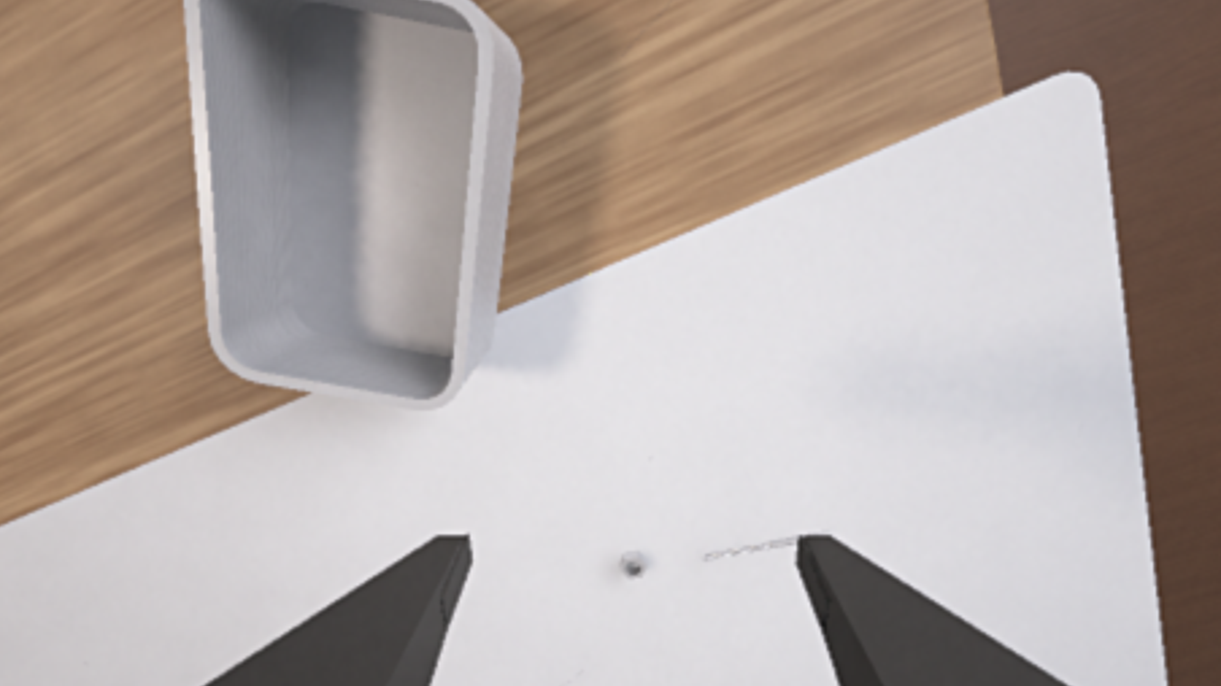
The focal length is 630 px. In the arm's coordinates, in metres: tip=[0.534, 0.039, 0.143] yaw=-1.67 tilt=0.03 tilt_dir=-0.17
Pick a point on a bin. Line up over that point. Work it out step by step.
Bin: at (349, 174)
Spot straight below the gripper: (630, 341)
Offset right in the picture ~ -0.115 m
Offset up in the picture ~ 0.072 m
Picture right, in the arm's axes = (cos(yaw), sin(yaw)) = (cos(-1.67), sin(-1.67)) = (-0.099, -0.995)
Picture up, in the arm's axes = (-sin(yaw), cos(yaw)) = (0.995, -0.099)
Move = offset right * picture right + offset up * picture up = -0.115 * (-0.099, -0.995) + 0.072 * (0.995, -0.099) = (0.083, 0.107) m
New position = tip + move = (0.534, 0.039) + (0.083, 0.107) = (0.617, 0.146) m
Length of the move = sqrt(0.083**2 + 0.107**2) = 0.135 m
Lined up before moving (within 0.02 m)? 0.135 >= 0.02, so no
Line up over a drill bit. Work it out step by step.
Drill bit: at (771, 544)
Spot straight below the gripper: (630, 341)
Offset right in the picture ~ 0.071 m
Offset up in the picture ~ -0.107 m
Picture right, in the arm's axes = (cos(yaw), sin(yaw)) = (cos(-1.67), sin(-1.67)) = (-0.099, -0.995)
Picture up, in the arm's axes = (-sin(yaw), cos(yaw)) = (0.995, -0.099)
Move = offset right * picture right + offset up * picture up = 0.071 * (-0.099, -0.995) + (-0.107) * (0.995, -0.099) = (-0.113, -0.060) m
New position = tip + move = (0.534, 0.039) + (-0.113, -0.060) = (0.421, -0.021) m
Length of the move = sqrt((-0.113)**2 + (-0.060)**2) = 0.128 m
Lined up before moving (within 0.02 m)? 0.128 >= 0.02, so no
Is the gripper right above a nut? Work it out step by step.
Nut: at (633, 571)
Spot straight below the gripper: (630, 341)
Offset right in the picture ~ 0.000 m
Offset up in the picture ~ -0.124 m
Picture right, in the arm's axes = (cos(yaw), sin(yaw)) = (cos(-1.67), sin(-1.67)) = (-0.099, -0.995)
Picture up, in the arm's axes = (-sin(yaw), cos(yaw)) = (0.995, -0.099)
Move = offset right * picture right + offset up * picture up = 0.000 * (-0.099, -0.995) + (-0.124) * (0.995, -0.099) = (-0.123, 0.012) m
New position = tip + move = (0.534, 0.039) + (-0.123, 0.012) = (0.411, 0.051) m
Length of the move = sqrt((-0.123)**2 + 0.012**2) = 0.124 m
Lined up (within 0.02 m)? 0.124 >= 0.02, so no
